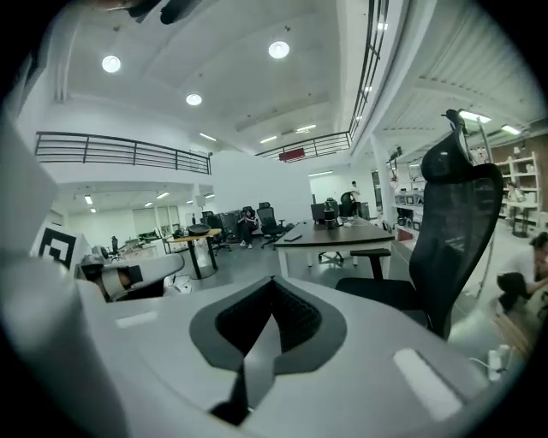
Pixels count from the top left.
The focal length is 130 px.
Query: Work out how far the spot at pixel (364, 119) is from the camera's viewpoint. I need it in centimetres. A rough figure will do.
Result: ~207 cm
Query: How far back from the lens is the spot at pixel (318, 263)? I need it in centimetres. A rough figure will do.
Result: ~191 cm
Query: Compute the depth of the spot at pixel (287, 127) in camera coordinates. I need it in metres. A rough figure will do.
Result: ~6.40 m
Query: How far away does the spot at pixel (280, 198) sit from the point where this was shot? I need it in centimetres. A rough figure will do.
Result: ~393 cm
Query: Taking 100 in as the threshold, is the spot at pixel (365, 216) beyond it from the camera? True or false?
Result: True
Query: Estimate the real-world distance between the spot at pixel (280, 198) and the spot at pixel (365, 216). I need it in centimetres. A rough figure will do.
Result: ~388 cm
